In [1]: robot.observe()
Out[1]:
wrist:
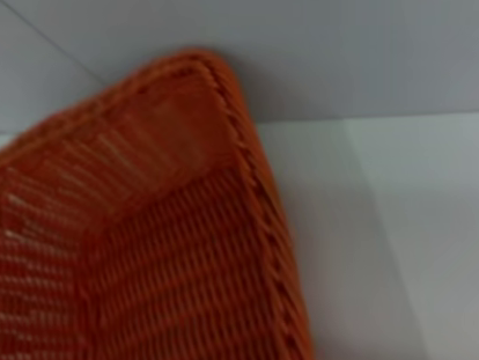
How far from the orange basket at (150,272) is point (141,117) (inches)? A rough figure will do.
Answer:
4 inches
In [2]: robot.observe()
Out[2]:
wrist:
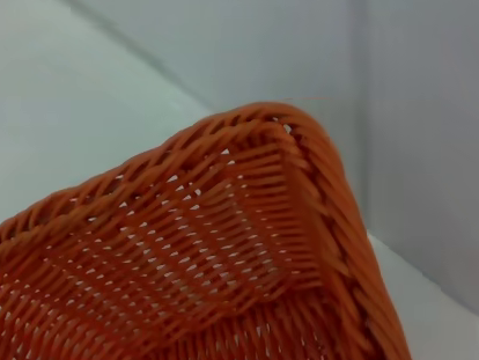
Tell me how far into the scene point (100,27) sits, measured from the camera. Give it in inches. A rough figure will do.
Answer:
21 inches
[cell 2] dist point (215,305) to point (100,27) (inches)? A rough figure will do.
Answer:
11 inches
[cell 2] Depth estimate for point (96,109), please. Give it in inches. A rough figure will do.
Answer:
19 inches
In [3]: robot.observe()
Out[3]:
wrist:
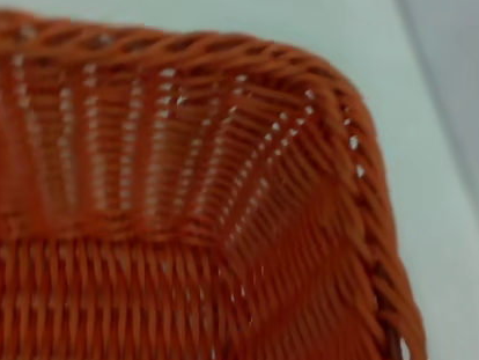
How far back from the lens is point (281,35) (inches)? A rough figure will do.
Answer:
17 inches
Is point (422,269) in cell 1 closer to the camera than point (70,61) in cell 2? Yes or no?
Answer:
yes
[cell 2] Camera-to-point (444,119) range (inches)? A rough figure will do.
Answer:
11 inches
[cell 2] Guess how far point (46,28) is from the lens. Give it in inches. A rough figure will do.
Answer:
21 inches
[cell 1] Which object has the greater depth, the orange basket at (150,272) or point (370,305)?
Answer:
the orange basket at (150,272)
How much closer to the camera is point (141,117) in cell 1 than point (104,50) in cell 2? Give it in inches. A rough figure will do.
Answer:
3 inches
